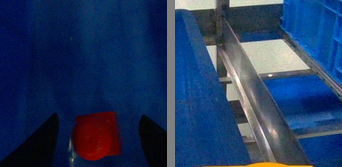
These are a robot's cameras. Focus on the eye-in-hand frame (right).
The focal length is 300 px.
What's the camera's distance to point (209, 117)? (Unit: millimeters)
284 mm
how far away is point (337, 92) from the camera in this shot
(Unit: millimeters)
708 mm
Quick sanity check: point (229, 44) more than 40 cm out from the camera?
yes
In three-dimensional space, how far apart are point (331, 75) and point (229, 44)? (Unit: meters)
0.293 m
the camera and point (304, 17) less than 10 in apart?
no
